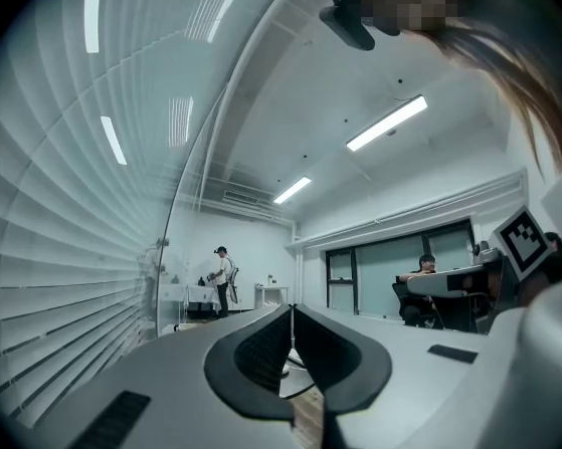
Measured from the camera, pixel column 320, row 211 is 4.5 m away.
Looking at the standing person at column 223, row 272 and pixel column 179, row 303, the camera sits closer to pixel column 179, row 303.
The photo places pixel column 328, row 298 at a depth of 4.0 m.
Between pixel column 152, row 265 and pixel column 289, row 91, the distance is 2.6 m.
